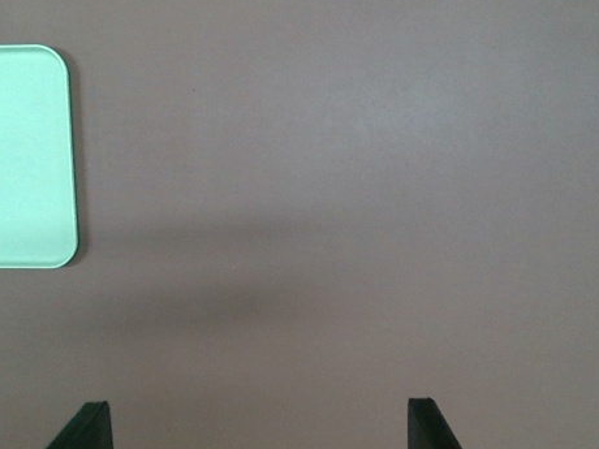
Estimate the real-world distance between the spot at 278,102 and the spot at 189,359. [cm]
approximately 33 cm
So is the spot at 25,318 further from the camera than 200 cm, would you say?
no
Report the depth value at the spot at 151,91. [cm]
approximately 59 cm
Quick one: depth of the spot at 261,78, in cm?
approximately 58 cm
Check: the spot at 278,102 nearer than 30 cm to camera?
no
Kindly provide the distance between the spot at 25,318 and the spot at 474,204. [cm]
approximately 57 cm
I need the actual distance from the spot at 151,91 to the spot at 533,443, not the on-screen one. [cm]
approximately 64 cm
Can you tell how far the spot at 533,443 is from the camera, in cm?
approximately 63 cm
